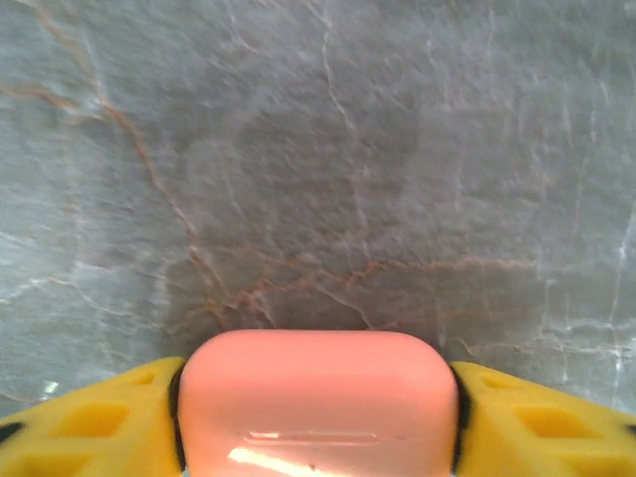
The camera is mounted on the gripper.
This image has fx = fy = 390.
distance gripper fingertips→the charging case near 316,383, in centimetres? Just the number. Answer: 2.2
